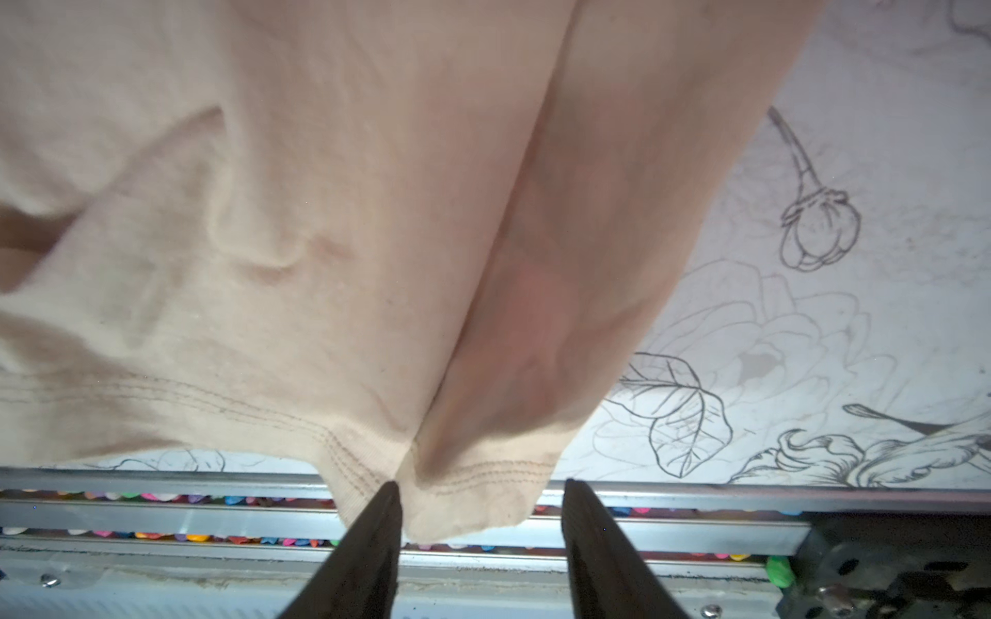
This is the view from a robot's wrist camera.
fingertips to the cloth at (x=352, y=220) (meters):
0.079
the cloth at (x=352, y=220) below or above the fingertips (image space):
above
